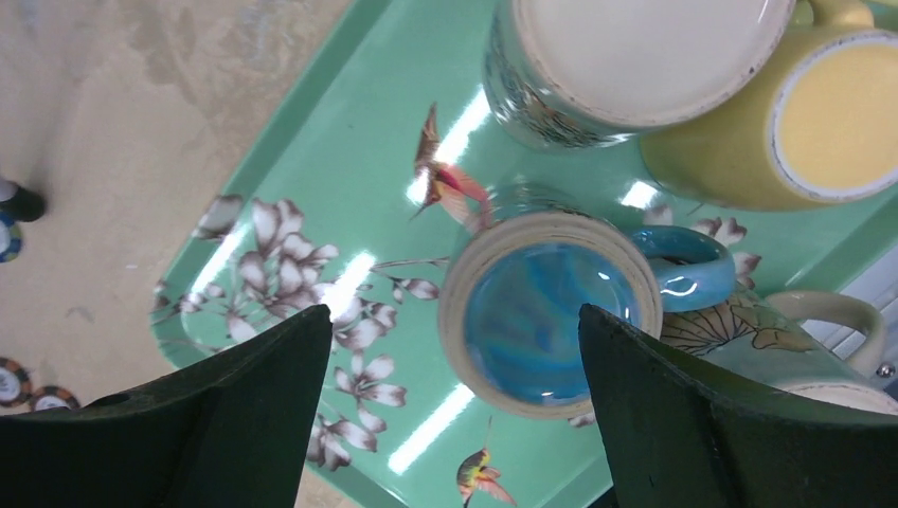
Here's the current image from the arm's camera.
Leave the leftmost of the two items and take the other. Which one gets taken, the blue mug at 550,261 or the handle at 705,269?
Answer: the handle
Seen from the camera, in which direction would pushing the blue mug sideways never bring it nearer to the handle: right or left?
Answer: left
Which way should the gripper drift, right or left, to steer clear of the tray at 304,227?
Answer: right
